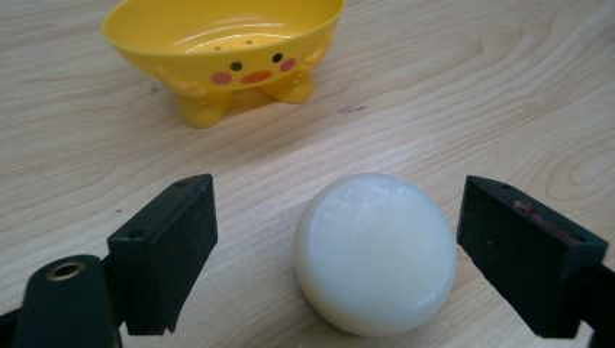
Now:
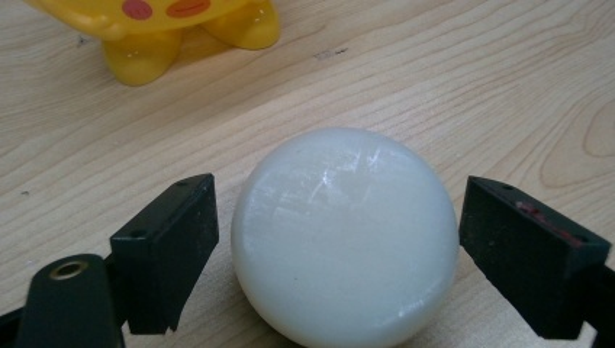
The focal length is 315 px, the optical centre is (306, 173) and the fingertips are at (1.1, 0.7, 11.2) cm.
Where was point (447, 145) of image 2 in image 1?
[444, 186]
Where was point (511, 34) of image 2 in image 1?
[491, 100]
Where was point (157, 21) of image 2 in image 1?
[232, 85]
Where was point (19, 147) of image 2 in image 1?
[110, 174]
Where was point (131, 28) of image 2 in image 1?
[211, 89]
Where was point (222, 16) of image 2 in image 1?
[274, 80]
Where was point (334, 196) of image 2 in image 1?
[371, 220]
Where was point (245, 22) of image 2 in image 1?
[288, 83]
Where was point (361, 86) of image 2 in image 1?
[378, 137]
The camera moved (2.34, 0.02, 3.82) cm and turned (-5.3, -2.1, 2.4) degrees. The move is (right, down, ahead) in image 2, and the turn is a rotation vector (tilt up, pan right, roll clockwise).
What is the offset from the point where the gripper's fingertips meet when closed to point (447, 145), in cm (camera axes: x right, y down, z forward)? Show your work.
Same point in image 1: (444, 186)
Lens distortion: small
Corrected for the turn = (444, 186) rotated by (5.3, 2.1, -2.4) degrees = (458, 151)
Shift in x = 458 - 447 = 11 px
Pixels from centre = 458 - 306 = 152 px
Depth = (focal length * move right - pixels from centre * move ahead) / shift = (315 * 2.34 - 152 * 3.82) / 11 = (737.1 - 580.64) / 11 = 156.46 / 11 = 14.2 cm
Right of the camera = (x - centre x) * depth / focal length = (447 - 306) * 14.2 / 315 = 6.4 cm
Down from the camera = (y - centre y) * depth / focal length = (145 - 173) * 14.2 / 315 = -1.3 cm
From the fingertips = (right, down, depth) - fingertips = (6.4, -1.3, 14.2) - (1.1, 0.7, 11.2) = (5.3, -2.0, 3.0) cm
Between the fingers? no
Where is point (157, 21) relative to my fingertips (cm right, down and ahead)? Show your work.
Same point in image 1: (232, 85)
Lens distortion: small
Corrected for the turn = (232, 85) rotated by (5.3, 2.1, -2.4) degrees = (238, 57)
Shift in x = 238 - 157 = 81 px
Pixels from centre = 238 - 306 = -68 px
Depth = (focal length * move right - pixels from centre * move ahead) / shift = (315 * 2.34 - (-68) * 3.82) / 81 = (737.1 - (-259.76)) / 81 = 996.86 / 81 = 12.3 cm
Right of the camera = (x - centre x) * depth / focal length = (157 - 306) * 12.3 / 315 = -5.8 cm
Down from the camera = (y - centre y) * depth / focal length = (21 - 173) * 12.3 / 315 = -5.9 cm
From the fingertips = (right, down, depth) - fingertips = (-5.8, -5.9, 12.3) - (1.1, 0.7, 11.2) = (-6.9, -6.6, 1.1) cm
Between the fingers? no
